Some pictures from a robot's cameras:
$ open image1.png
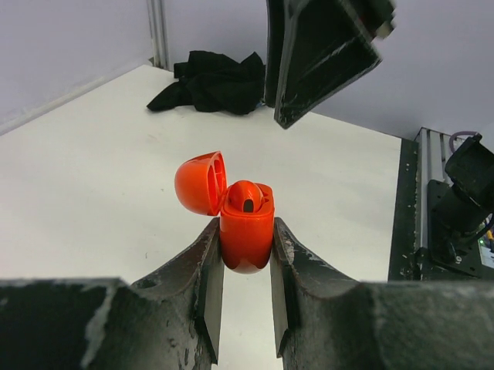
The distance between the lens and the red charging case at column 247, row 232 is 11 centimetres.
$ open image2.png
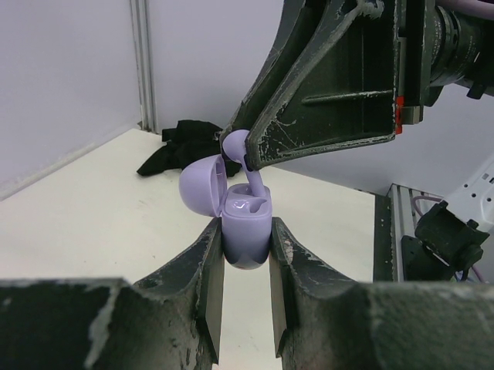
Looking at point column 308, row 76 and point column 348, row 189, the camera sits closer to point column 308, row 76.
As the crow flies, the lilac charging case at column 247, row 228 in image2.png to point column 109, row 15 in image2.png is 80 centimetres.
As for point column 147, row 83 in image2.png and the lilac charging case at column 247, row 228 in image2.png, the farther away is point column 147, row 83 in image2.png.
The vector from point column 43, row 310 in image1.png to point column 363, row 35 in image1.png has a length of 21 centimetres.
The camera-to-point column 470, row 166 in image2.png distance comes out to 70 centimetres.
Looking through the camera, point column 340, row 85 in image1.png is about 21 centimetres away.
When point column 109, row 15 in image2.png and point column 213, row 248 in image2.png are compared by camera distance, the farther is point column 109, row 15 in image2.png.
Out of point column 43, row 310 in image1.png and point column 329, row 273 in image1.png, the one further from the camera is point column 329, row 273 in image1.png.
